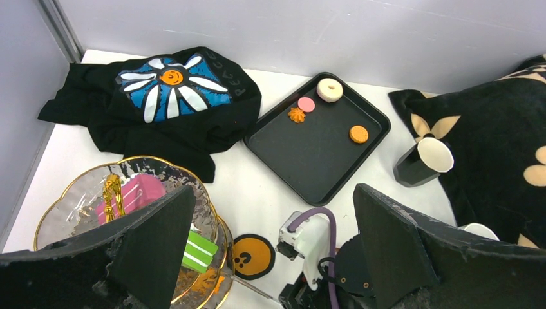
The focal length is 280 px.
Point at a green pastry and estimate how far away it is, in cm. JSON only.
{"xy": [199, 249], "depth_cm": 26.6}
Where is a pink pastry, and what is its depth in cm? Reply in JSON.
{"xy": [138, 193], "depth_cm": 26.8}
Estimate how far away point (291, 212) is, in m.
0.57
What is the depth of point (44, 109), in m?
0.55
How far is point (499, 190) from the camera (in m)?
0.57
